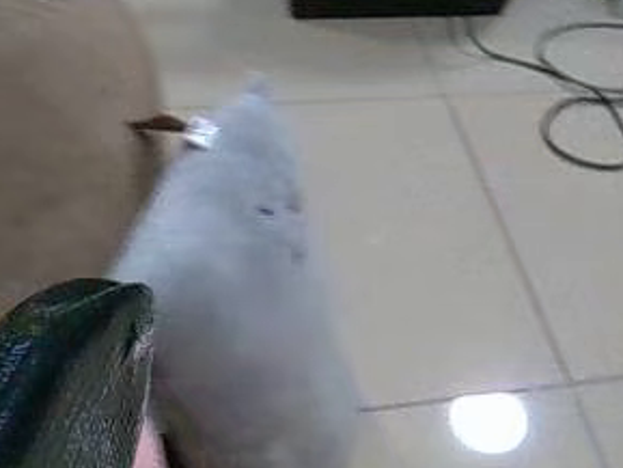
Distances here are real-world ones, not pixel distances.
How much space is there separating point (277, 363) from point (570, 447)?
1.343ft

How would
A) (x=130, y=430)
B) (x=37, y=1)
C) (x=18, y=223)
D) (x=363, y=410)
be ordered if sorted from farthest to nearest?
1. (x=363, y=410)
2. (x=37, y=1)
3. (x=18, y=223)
4. (x=130, y=430)

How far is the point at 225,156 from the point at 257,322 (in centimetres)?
13.1

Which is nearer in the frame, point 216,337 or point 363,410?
point 216,337

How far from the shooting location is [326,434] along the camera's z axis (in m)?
0.790

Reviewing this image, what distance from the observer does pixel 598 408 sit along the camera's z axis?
96.3 cm

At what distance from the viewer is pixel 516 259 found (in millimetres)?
1118

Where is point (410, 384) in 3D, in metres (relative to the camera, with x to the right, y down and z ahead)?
(0.110, 0.169, 0.977)

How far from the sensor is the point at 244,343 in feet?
2.129

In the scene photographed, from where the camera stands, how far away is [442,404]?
96.0cm

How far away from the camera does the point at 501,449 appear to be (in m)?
0.924

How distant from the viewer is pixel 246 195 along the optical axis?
0.678 meters

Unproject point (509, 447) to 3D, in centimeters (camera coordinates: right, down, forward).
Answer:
(21.1, 22.8, 92.6)

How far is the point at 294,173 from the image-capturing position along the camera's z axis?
0.746 metres

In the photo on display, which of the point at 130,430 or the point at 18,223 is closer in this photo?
the point at 130,430

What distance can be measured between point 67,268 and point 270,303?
0.150 metres

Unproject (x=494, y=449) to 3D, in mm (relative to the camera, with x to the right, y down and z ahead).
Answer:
(194, 230, 923)

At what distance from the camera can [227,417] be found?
2.201 ft

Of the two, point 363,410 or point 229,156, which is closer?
point 229,156

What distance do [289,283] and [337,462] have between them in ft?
0.752

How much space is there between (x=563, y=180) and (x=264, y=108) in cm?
63.8

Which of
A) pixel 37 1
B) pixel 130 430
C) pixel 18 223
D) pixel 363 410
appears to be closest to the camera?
pixel 130 430
